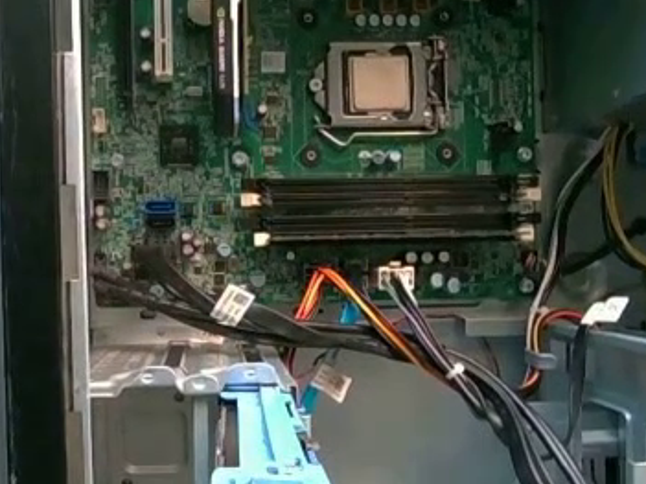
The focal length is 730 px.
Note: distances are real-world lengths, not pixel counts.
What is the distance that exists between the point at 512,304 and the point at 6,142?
0.982 ft

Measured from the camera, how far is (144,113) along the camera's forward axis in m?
0.388

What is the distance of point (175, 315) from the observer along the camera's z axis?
13.19 inches

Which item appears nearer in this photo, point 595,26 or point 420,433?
point 595,26

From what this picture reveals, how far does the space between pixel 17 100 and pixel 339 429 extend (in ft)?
0.889

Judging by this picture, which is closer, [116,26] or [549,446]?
[549,446]

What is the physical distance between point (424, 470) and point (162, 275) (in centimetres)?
20.1

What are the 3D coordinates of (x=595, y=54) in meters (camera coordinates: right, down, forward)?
(0.133, -0.092, 0.380)

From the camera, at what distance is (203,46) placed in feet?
1.291

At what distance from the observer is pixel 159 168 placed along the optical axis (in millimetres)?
389

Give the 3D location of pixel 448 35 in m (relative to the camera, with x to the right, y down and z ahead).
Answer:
(0.067, -0.113, 0.415)

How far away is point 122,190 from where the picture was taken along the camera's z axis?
15.15 inches

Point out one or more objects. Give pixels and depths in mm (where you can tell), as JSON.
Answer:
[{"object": "drive cage", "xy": [205, 453]}, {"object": "motherboard", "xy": [339, 56], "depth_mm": 403}]

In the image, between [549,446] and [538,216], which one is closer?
[549,446]

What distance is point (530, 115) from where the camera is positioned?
16.66 inches

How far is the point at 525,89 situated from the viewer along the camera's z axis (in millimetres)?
423

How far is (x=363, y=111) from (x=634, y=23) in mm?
132

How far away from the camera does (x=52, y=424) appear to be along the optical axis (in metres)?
0.227
